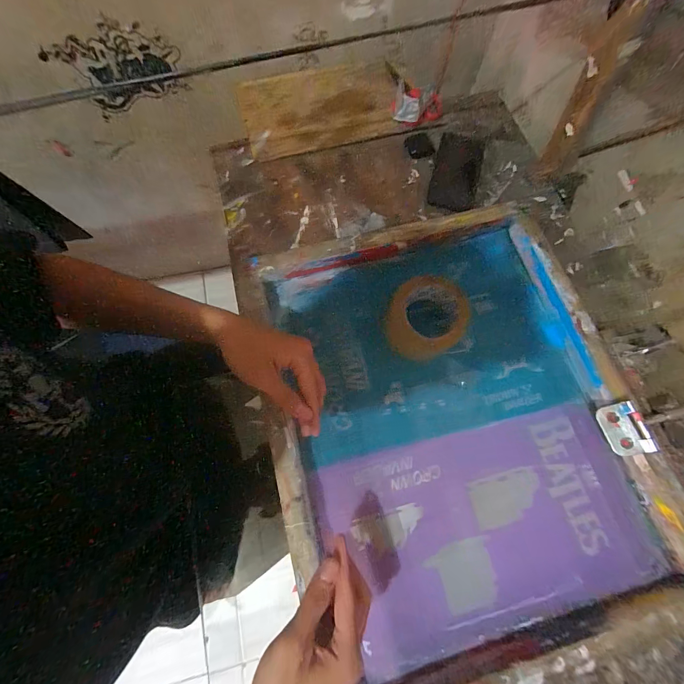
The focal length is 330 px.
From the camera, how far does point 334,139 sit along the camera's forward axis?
59.4 centimetres

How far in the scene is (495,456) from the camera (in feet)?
1.39

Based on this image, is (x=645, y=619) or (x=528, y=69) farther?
(x=528, y=69)

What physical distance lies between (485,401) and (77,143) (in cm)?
99.5

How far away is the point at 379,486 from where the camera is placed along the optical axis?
1.340ft

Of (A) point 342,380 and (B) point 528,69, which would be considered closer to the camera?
(A) point 342,380

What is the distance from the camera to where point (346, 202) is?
1.806 feet

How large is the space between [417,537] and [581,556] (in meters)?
0.18

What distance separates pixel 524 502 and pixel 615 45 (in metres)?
0.59

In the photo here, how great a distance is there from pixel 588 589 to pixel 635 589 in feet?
0.16

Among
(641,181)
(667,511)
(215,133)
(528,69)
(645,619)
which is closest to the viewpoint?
(645,619)

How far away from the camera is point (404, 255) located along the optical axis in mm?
481

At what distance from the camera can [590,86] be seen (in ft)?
1.55

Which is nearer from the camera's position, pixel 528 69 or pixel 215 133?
pixel 528 69

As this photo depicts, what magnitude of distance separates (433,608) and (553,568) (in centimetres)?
14.4

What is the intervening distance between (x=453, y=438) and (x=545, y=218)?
0.40m

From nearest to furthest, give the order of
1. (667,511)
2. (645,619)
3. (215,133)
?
(645,619)
(667,511)
(215,133)

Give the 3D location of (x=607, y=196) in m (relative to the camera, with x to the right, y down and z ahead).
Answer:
(0.413, -0.226, 0.514)

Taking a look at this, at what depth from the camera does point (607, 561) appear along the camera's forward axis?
375 millimetres

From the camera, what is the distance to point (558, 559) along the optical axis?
379 millimetres

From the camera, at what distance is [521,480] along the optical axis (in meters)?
0.41

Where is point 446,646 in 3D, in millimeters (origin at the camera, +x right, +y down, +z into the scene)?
(113, 329, 357)

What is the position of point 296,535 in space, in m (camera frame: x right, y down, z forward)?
(-0.049, 0.209, 0.357)
